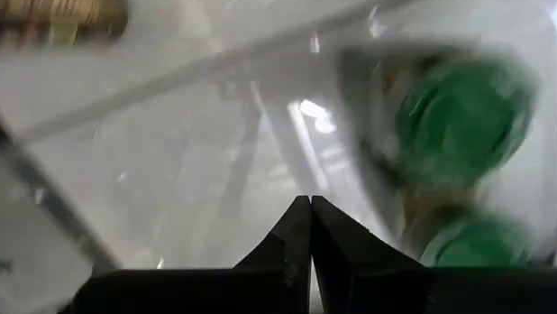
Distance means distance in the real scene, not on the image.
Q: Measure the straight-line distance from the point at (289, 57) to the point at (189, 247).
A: My estimate is 18.3cm.
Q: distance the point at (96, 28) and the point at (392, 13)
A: Best guess: 17.4cm.
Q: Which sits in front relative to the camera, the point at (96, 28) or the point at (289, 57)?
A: That would be the point at (96, 28).
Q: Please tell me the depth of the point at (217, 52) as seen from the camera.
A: Roughly 19.3cm from the viewpoint.
